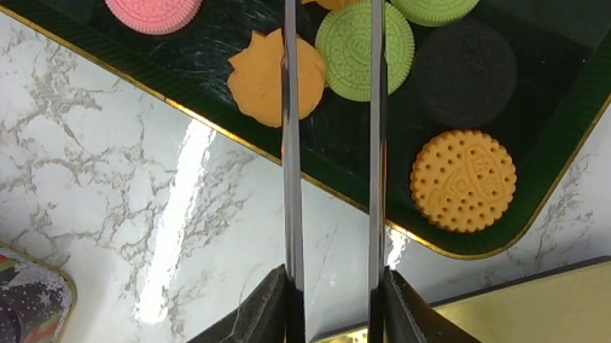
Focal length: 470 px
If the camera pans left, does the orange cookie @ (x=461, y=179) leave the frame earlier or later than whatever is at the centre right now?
earlier

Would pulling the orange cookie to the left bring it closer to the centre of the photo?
yes

